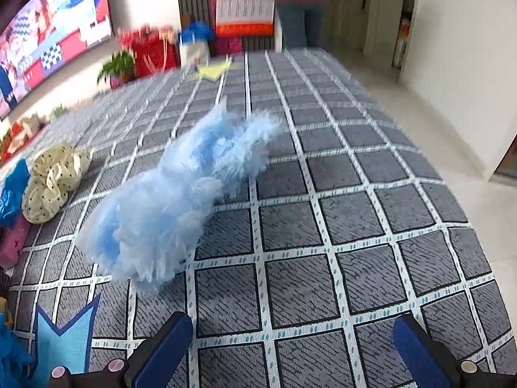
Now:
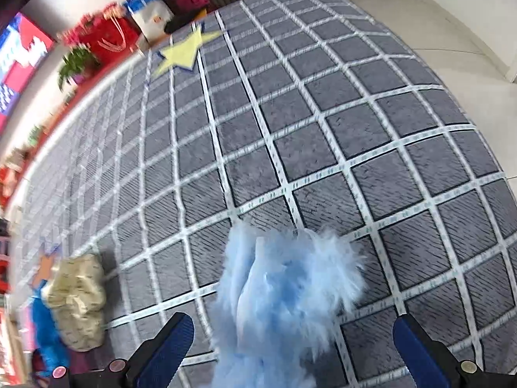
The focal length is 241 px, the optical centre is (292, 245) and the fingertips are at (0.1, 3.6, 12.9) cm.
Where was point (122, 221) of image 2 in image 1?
[124, 141]
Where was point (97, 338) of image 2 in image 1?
[50, 214]
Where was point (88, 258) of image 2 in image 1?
[85, 151]
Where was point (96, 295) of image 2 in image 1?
[71, 180]
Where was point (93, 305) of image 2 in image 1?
[66, 185]
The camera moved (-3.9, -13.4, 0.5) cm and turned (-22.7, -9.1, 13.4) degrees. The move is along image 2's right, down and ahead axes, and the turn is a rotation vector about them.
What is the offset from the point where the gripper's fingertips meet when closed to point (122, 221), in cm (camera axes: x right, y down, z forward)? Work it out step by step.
In image 1: (124, 141)
Lens distortion: too large to triangulate
Estimated depth: about 18.7 cm
Right of the camera: about -16.2 cm
Down from the camera: about -2.3 cm
Offset = (right, down, depth) - fingertips = (-16.2, -2.3, 18.7) - (0.1, 3.6, 12.9) = (-16.3, -5.9, 5.8) cm
Is that point where the fingertips would close? no
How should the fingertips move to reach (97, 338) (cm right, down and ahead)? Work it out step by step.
In image 1: (50, 214)
Lens distortion: too large to triangulate
Estimated depth: about 17.2 cm
Right of the camera: about -20.0 cm
Down from the camera: about 9.4 cm
Offset = (right, down, depth) - fingertips = (-20.0, 9.4, 17.2) - (0.1, 3.6, 12.9) = (-20.1, 5.8, 4.3) cm
Is that point where the fingertips would close? no
